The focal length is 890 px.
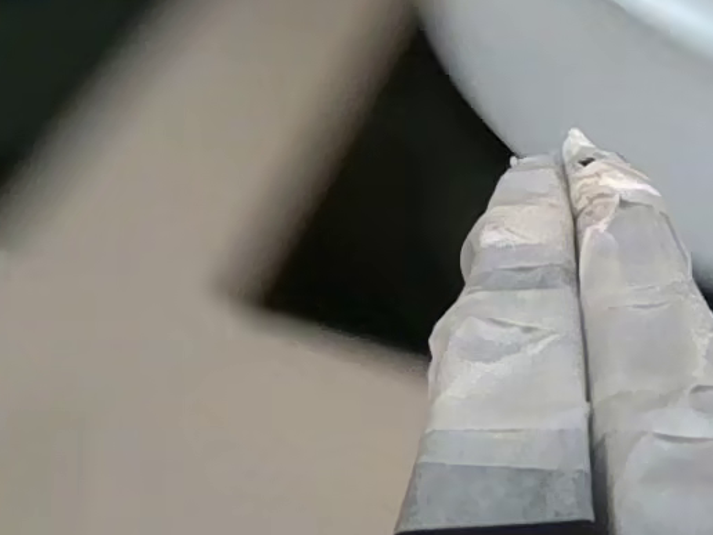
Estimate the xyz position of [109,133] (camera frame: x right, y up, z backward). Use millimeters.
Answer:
(-87, 49, -335)

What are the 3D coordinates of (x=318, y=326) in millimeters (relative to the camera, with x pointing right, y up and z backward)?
(-11, -18, -286)

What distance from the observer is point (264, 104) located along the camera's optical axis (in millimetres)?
338

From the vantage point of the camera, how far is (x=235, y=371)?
282 millimetres

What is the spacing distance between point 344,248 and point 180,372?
0.212 ft

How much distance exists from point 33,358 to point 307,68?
142 mm

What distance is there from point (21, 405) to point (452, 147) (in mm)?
161

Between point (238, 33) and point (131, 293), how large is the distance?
0.120 m

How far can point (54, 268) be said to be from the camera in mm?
306

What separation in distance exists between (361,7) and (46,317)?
170 mm

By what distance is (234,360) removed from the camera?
0.932ft

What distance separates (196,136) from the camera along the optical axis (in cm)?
33.1

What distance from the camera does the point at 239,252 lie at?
30.4 cm

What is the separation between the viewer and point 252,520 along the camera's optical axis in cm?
25.8

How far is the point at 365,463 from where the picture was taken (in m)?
0.263

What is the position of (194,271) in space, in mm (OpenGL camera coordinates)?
(-51, -1, -301)

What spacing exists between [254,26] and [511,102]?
4.79 inches

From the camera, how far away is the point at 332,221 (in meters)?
0.308
